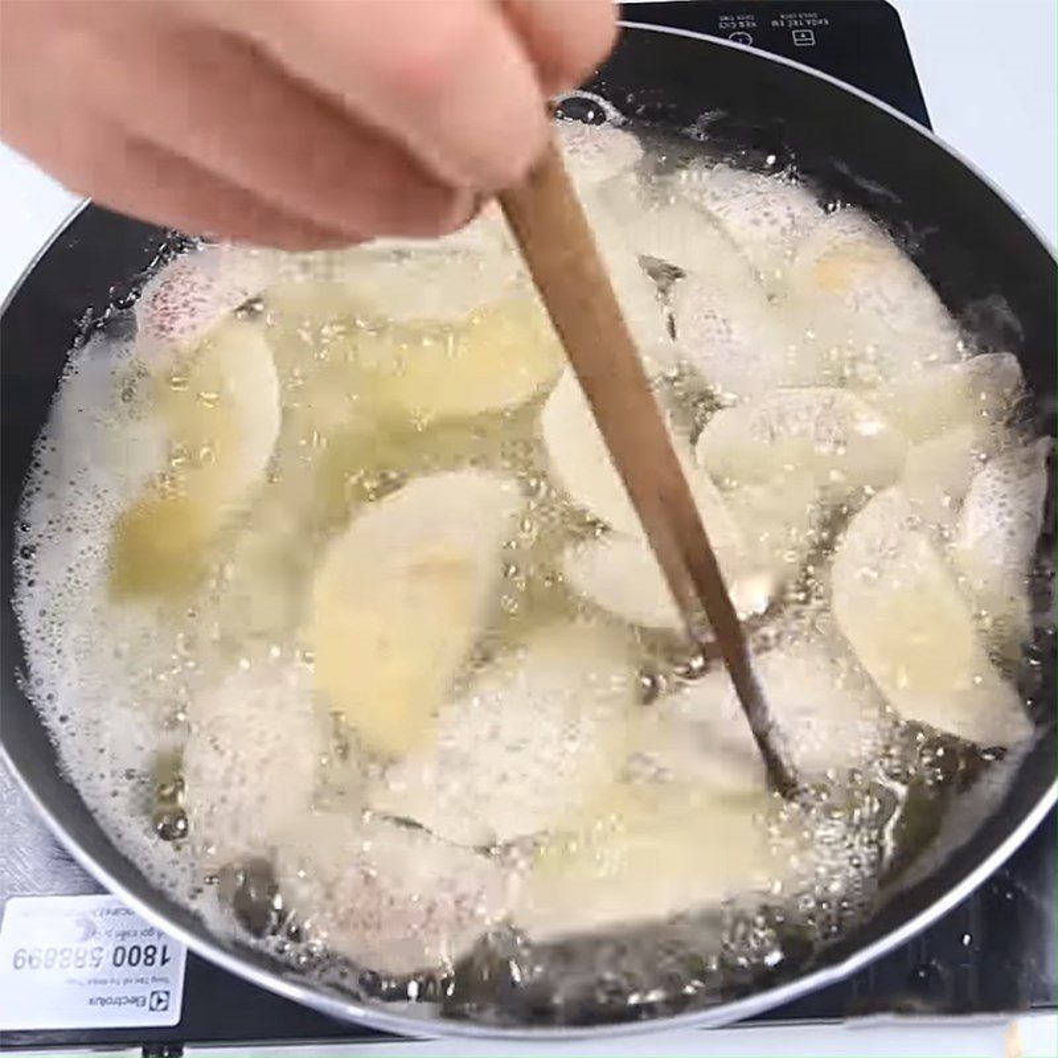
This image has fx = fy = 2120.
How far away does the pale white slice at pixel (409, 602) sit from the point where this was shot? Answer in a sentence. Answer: The pale white slice at pixel (409, 602) has a depth from the camera of 507 mm.
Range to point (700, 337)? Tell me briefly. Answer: Point (700, 337) sits 563 mm from the camera.
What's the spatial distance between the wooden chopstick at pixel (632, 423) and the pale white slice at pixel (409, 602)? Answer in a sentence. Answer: The segment joining the wooden chopstick at pixel (632, 423) and the pale white slice at pixel (409, 602) has a length of 117 mm.
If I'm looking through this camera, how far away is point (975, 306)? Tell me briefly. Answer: Along the camera's viewing axis, point (975, 306) is 556 mm out.
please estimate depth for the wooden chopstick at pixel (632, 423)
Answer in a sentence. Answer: The camera depth at the wooden chopstick at pixel (632, 423) is 407 mm.
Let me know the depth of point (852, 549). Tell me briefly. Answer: The distance between the lens and point (852, 549) is 519 mm.
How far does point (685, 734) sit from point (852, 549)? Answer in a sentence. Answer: The direct distance between point (852, 549) and point (685, 734) works out to 67 mm.
